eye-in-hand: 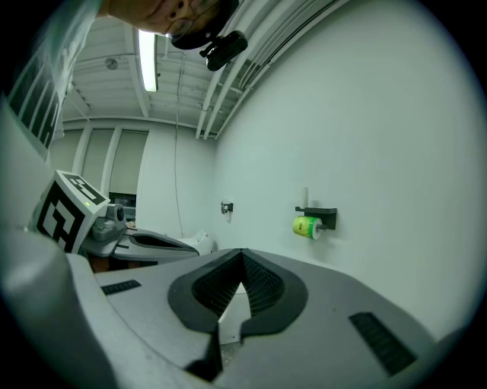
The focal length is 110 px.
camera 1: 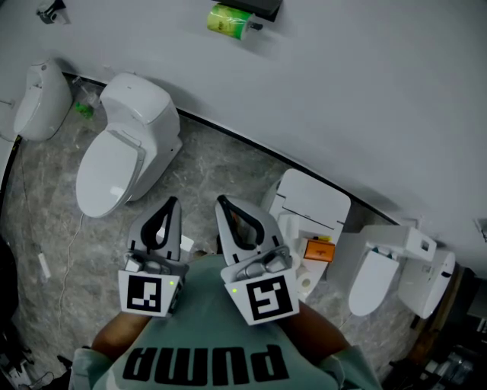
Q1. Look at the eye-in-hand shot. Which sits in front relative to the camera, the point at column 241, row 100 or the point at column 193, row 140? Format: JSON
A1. {"answer": "point at column 241, row 100"}

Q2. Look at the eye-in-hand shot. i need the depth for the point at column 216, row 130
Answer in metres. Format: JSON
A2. {"answer_m": 2.3}

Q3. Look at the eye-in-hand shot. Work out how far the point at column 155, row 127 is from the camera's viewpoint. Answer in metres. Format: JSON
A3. {"answer_m": 2.0}

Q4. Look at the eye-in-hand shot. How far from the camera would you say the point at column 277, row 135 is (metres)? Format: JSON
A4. {"answer_m": 0.8}

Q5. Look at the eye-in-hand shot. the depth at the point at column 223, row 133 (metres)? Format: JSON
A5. {"answer_m": 2.1}

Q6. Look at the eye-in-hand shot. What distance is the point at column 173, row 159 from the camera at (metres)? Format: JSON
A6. {"answer_m": 2.1}

